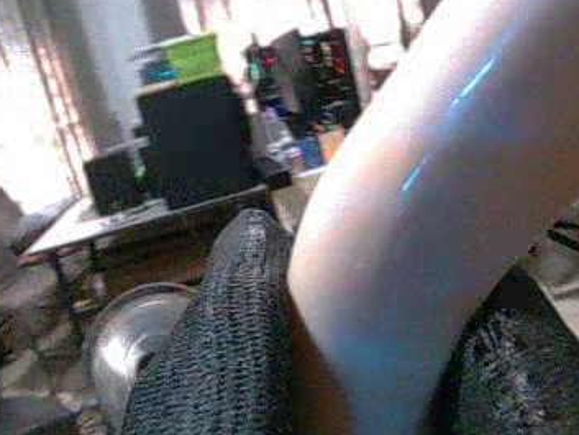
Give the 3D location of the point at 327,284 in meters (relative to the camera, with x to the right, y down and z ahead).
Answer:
(0.004, 0.007, 0.071)

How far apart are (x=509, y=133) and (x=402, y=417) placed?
33 mm

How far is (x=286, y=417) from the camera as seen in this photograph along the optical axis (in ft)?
0.20

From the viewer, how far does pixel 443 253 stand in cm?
6.7

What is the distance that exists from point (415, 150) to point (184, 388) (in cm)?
3.2

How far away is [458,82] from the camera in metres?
0.06

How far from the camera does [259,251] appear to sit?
8.4cm

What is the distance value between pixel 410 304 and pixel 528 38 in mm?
28

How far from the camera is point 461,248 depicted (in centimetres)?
6.6

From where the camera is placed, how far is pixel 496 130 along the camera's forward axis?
0.209 feet

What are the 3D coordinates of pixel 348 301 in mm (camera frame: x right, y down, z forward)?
(6, 9, 70)

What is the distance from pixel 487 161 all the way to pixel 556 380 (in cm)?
2.2

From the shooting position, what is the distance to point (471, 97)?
0.06 metres

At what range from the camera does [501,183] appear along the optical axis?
0.213ft

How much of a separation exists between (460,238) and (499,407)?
0.02 meters

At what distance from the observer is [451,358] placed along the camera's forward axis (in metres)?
0.07

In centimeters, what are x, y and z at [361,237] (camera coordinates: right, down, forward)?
(0.7, 0.2, 6.9)
